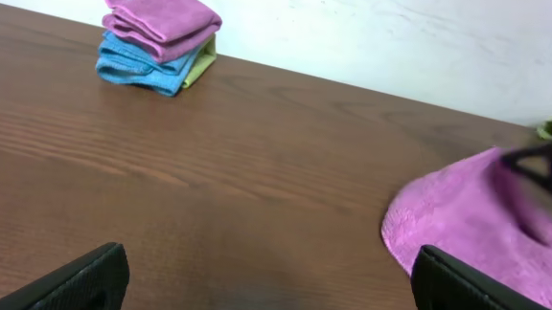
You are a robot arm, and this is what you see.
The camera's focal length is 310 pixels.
Which of these two is further from the camera: the spot at (354, 102), the spot at (245, 297)?

the spot at (354, 102)

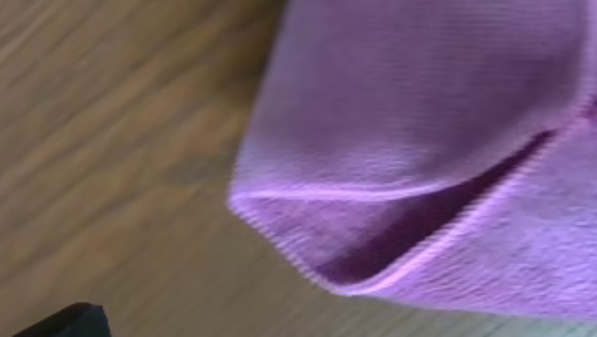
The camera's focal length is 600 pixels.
Which of these two is further from the camera: the spot at (61, 74), the spot at (389, 253)?

the spot at (61, 74)

